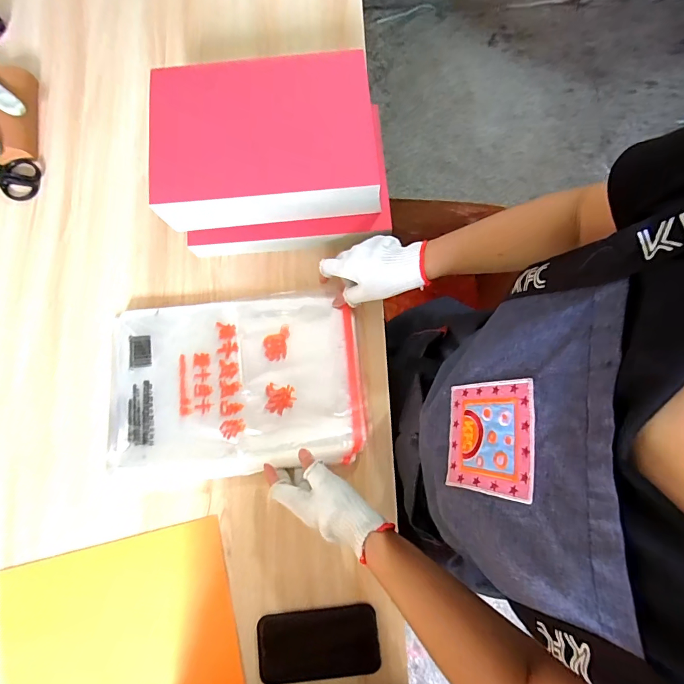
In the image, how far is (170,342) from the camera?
55.3cm

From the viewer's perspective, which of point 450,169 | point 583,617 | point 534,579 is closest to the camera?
point 583,617

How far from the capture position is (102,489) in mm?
523

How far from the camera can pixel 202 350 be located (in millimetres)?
551

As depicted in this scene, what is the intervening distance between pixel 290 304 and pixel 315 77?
316 millimetres

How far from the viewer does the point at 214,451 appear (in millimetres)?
524

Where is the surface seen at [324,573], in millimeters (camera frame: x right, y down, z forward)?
(-23, 309, 512)

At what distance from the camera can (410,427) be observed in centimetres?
48.6

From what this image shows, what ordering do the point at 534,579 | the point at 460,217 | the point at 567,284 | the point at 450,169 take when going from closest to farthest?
the point at 534,579 < the point at 567,284 < the point at 460,217 < the point at 450,169

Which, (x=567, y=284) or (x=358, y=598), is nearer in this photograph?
(x=567, y=284)

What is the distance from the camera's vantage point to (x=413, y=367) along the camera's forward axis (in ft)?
1.536

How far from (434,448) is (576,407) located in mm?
130

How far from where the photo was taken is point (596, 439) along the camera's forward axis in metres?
0.210

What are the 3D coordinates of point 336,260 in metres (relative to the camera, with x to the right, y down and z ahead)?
(-0.008, -0.111, 0.523)

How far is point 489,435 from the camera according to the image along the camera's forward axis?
0.283 meters

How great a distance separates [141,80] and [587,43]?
6.534 ft

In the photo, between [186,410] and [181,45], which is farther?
[181,45]

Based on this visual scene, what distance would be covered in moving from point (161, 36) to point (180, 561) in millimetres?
870

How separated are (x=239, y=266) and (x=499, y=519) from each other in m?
0.482

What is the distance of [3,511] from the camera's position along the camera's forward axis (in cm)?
55.6

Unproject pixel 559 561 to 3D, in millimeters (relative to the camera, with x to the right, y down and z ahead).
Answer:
(123, 124, 216)

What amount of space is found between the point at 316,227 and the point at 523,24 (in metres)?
1.966

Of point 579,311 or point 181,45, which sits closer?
point 579,311
